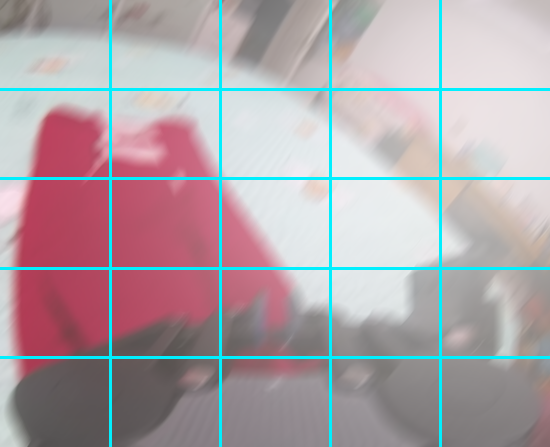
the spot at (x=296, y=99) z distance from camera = 1.139 m.
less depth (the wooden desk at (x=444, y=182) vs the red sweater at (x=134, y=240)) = The red sweater.
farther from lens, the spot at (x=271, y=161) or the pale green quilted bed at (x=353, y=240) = The spot at (x=271, y=161).
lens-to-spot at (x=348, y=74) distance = 1.555 m.
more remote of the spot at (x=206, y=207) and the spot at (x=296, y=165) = The spot at (x=296, y=165).
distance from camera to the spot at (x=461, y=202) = 1.260 m.
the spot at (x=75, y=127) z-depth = 0.247 m.
